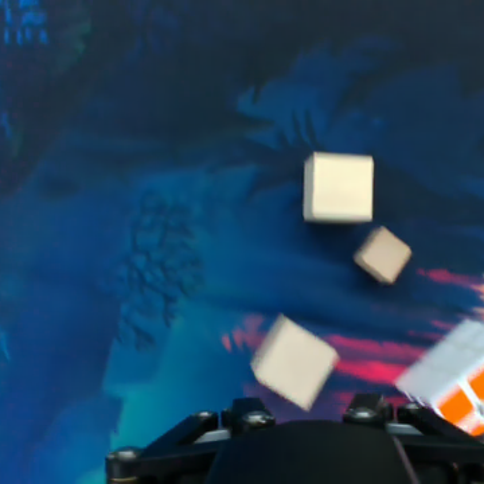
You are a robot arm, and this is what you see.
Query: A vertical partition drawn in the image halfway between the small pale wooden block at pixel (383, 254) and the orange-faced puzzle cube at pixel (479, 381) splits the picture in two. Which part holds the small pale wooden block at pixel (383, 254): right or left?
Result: left
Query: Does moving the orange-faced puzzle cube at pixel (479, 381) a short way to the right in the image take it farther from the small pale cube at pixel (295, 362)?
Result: yes
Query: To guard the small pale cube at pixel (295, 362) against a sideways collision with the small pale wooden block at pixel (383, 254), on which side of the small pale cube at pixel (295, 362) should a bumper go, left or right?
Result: right
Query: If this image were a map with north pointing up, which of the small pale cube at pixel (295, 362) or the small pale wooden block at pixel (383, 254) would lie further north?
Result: the small pale wooden block
